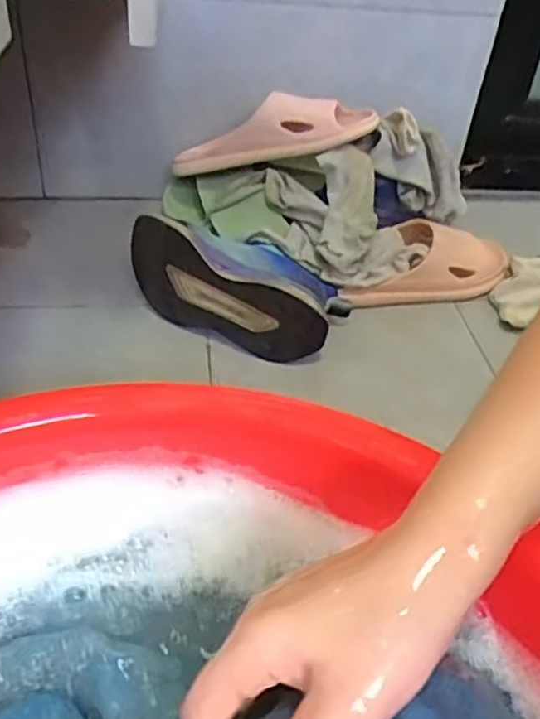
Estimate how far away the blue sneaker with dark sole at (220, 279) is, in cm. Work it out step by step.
Opposite edges: (130, 250), (328, 328)
Real size ≈ 22.9 cm
Apparent size = √((328 - 130)² + (328 - 250)²) = 213 px
Focal length ≈ 660 px
Depth = focal length · real size / apparent size = 660 · 22.9 / 213 = 71.0 cm
